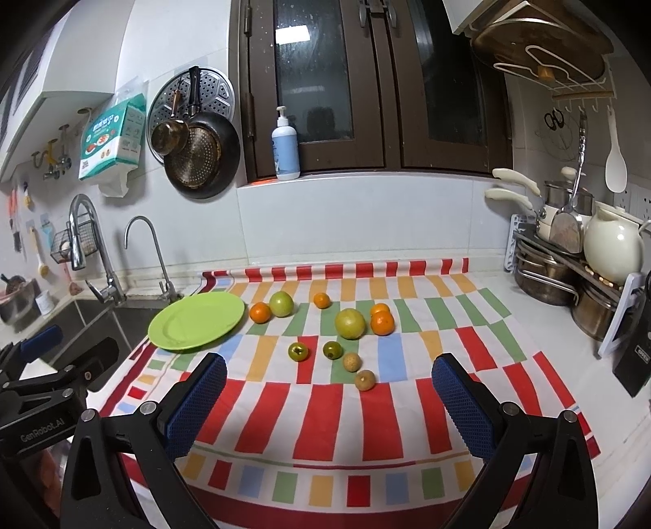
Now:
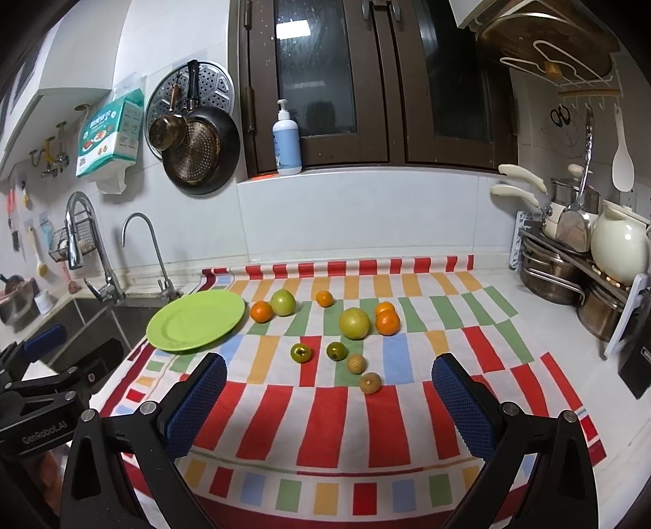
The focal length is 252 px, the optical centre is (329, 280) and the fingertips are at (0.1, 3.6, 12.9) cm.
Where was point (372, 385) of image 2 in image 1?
[366, 381]
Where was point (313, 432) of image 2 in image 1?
[309, 427]
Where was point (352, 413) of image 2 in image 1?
[347, 408]
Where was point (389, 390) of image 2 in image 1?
[383, 387]
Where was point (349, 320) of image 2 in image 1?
[345, 320]
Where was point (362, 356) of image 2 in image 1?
[357, 354]
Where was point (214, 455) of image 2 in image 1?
[213, 449]
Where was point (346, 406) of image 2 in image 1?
[341, 402]
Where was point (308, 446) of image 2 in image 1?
[304, 440]
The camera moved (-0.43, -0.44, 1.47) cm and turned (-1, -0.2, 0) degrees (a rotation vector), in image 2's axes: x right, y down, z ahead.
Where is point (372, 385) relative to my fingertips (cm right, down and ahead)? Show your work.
In image 1: (366, 381)
Lens distortion: small
Corrected for the turn = (366, 381) rotated by (1, 0.2, 0) degrees = (367, 376)
Disparity in y = 376 − 385 = -9 px, too small to triangulate
Depth ≈ 28.8 cm
Right of the camera ≈ 5.3 cm
Down from the camera ≈ 12.9 cm
Offset = (right, down, depth) − fingertips = (5.3, 12.9, 28.8) − (0.1, 3.6, 12.9) = (5.2, 9.3, 15.9) cm
If I closed now, would that point be between the fingertips? no
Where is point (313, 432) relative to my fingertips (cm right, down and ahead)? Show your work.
In image 1: (309, 427)
Lens distortion: too large to triangulate
Depth ≈ 25.0 cm
Right of the camera ≈ -1.8 cm
Down from the camera ≈ 17.5 cm
Offset = (right, down, depth) − fingertips = (-1.8, 17.5, 25.0) − (0.1, 3.6, 12.9) = (-1.9, 13.9, 12.1) cm
If I closed now, would that point be between the fingertips? no
